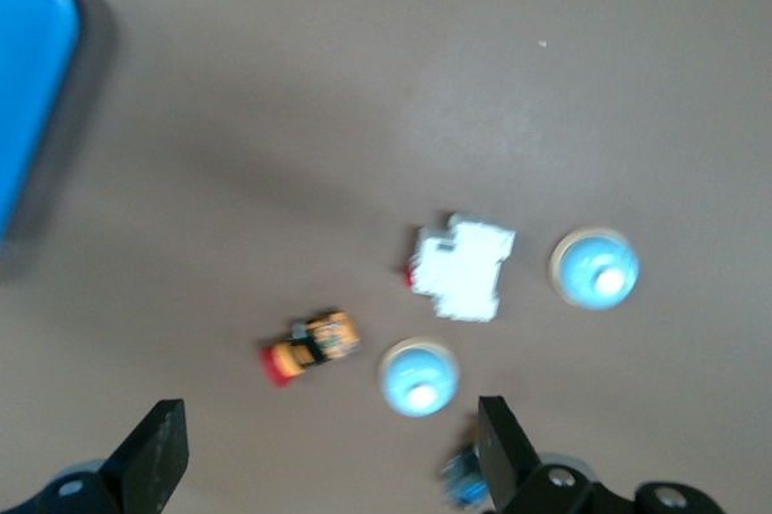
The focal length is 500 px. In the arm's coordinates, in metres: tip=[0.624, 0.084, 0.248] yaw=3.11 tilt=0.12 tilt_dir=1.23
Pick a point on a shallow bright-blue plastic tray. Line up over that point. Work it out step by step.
Shallow bright-blue plastic tray: at (16, 23)
Where the gripper would land: (359, 227)
Gap right in the image ≈ -0.260 m
Gap up in the image ≈ 0.163 m
Image right, in the arm's axes = (cos(yaw), sin(yaw)) = (cos(3.11), sin(3.11)) = (-1.000, 0.032)
Image up, in the arm's axes = (-sin(yaw), cos(yaw)) = (-0.032, -1.000)
Move = gap right × image right + gap up × image up = -0.260 × (-1.000, 0.032) + 0.163 × (-0.032, -1.000) = (0.255, -0.171) m
New position = tip + move = (0.624, 0.084) + (0.255, -0.171) = (0.879, -0.087) m
Distance to move = √(0.255² + (-0.171)²) = 0.307 m
Already lined up (within 0.02 m)? 0.307 ≥ 0.02, so no
